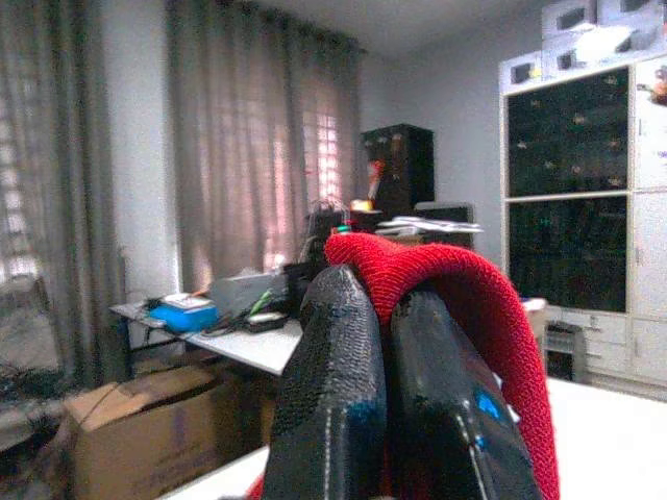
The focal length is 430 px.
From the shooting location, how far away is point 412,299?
3.03 inches

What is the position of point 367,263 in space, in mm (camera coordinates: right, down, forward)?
(6, 2, 85)

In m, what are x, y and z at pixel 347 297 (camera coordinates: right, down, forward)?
(0.002, 0.008, 0.074)

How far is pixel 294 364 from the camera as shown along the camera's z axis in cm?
6.7

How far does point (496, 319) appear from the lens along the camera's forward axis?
3.41 inches

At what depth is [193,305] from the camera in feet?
4.733

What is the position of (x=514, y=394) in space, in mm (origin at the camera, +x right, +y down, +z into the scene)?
(36, 29, 86)

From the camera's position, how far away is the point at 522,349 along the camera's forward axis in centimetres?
8.6

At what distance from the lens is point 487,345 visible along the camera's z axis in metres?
0.090

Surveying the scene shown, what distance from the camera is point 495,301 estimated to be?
8.6 centimetres

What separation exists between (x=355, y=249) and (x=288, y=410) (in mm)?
40

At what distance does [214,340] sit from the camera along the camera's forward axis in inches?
53.24

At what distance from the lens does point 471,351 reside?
0.071m
